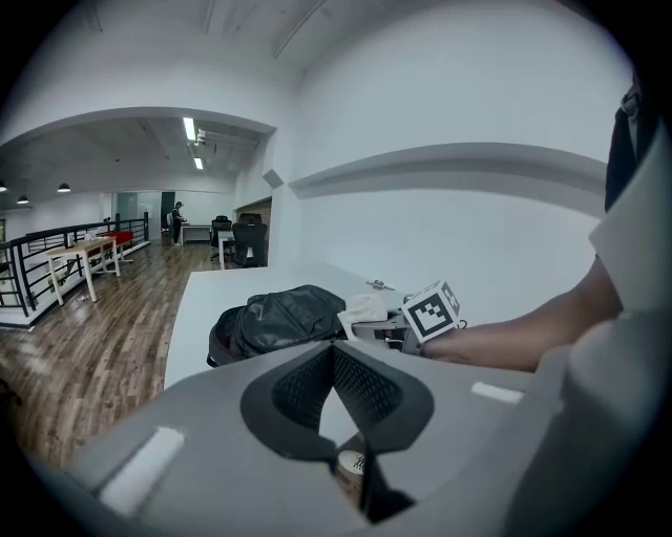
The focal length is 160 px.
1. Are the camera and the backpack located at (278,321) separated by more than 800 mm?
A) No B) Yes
A) No
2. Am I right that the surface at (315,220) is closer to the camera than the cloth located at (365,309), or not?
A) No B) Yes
A) No
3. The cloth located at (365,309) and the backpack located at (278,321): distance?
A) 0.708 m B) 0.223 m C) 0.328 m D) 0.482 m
B) 0.223 m
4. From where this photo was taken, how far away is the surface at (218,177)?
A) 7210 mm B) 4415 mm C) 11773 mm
B) 4415 mm
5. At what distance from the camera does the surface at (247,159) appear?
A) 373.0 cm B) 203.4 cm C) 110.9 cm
A) 373.0 cm
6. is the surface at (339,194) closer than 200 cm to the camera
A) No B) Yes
B) Yes
